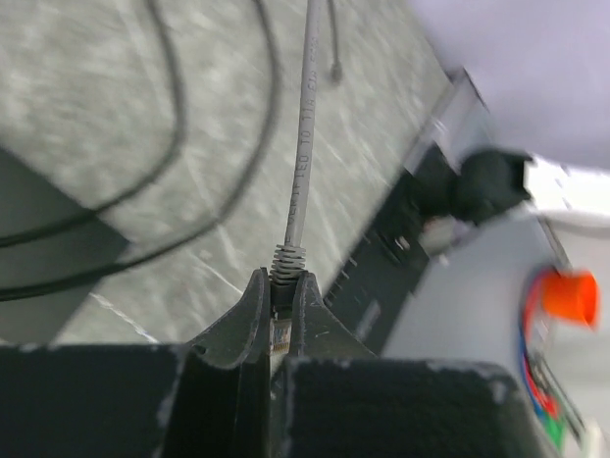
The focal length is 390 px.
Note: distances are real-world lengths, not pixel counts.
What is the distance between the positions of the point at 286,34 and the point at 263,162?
158 mm

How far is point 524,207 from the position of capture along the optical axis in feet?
1.425

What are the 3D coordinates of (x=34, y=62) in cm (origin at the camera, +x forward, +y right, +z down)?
(28.7, -20.3, -12.5)

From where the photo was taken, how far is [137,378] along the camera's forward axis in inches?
1.27

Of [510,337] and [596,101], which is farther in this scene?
[510,337]

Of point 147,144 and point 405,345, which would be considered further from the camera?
point 405,345

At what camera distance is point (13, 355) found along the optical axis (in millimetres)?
34

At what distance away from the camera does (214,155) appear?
372mm

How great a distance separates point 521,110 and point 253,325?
75.3 cm

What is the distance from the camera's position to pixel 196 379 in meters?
0.040

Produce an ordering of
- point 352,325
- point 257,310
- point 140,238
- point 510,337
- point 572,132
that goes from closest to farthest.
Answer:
point 257,310 < point 140,238 < point 352,325 < point 572,132 < point 510,337

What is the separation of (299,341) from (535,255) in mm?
878

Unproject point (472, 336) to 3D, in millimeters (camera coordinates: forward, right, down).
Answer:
(629, 276, 178)

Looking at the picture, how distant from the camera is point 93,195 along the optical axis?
11.95 inches

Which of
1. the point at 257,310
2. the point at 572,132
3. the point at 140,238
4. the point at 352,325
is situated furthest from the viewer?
the point at 572,132

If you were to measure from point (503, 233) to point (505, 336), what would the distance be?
19.1 centimetres

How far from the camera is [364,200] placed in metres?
0.497

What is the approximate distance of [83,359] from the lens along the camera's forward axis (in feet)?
0.110

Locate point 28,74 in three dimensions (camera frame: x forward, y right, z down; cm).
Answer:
(28.3, -20.5, -11.5)

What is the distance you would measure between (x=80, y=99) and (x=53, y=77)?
22 mm

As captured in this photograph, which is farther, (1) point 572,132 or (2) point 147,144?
(1) point 572,132

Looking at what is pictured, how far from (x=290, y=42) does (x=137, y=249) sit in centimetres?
29.0

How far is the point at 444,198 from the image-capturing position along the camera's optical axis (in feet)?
1.621
